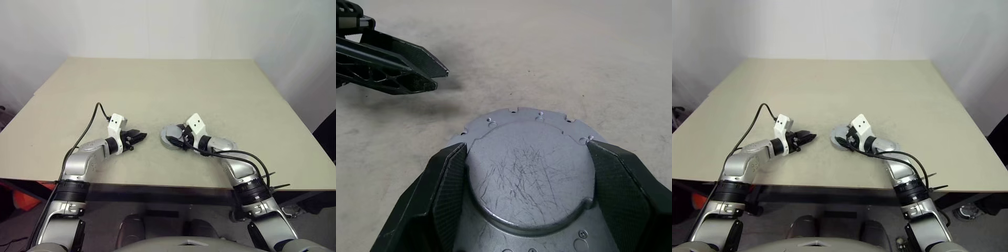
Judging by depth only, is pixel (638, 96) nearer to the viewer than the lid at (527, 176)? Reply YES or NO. NO.
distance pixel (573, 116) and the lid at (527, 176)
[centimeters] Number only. 8.9
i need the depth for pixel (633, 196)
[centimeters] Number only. 6.3
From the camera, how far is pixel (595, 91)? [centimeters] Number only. 18.2
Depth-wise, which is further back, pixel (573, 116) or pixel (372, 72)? pixel (573, 116)
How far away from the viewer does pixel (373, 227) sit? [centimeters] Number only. 10.1
